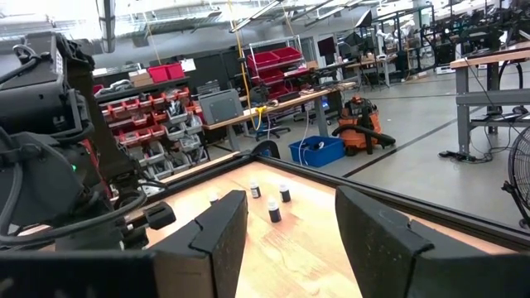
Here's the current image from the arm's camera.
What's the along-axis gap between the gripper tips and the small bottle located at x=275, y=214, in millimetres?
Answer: 304 millimetres
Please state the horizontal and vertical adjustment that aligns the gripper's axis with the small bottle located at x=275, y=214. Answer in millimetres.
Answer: right by 4 millimetres / down by 215 millimetres
